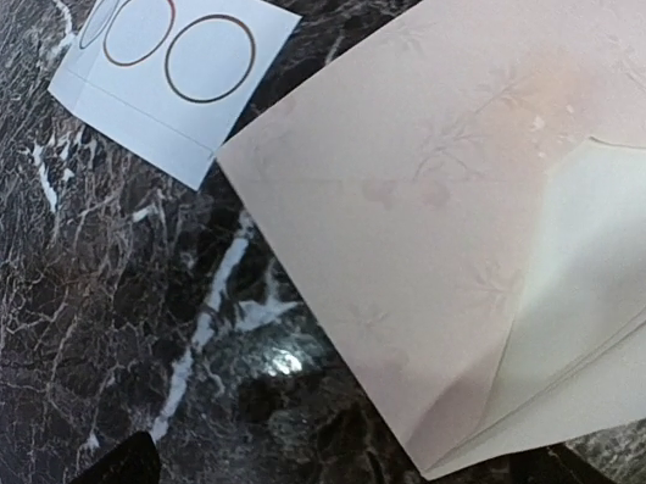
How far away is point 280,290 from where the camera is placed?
4.62 inches

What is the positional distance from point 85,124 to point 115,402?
11.0cm

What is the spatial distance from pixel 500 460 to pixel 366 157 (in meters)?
0.09

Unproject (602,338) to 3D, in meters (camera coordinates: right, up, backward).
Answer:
(0.071, -0.025, -0.088)

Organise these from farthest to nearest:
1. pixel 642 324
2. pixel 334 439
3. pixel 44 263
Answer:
1. pixel 44 263
2. pixel 334 439
3. pixel 642 324

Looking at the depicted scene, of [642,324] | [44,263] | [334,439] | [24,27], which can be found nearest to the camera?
[642,324]

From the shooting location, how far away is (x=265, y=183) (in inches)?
4.77

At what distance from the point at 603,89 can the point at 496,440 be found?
0.10 meters

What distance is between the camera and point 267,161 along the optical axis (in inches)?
4.78

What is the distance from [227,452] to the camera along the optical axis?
0.12 metres

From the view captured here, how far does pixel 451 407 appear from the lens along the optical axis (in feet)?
0.33

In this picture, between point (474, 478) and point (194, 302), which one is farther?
point (194, 302)

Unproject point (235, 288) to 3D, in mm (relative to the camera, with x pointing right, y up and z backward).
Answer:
(-26, -14, -122)

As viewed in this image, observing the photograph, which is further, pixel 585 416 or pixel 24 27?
pixel 24 27

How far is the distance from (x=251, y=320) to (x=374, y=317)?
1.42 inches

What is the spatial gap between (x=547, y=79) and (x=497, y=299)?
0.06 m

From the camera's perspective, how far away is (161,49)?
5.10 inches

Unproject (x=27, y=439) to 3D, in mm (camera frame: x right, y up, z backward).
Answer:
(-142, -95, -151)

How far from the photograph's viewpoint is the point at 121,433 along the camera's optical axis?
0.13m

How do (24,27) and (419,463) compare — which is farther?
(24,27)

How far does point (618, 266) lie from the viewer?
0.09 metres

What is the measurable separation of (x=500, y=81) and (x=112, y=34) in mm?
138

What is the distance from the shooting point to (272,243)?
0.12 metres
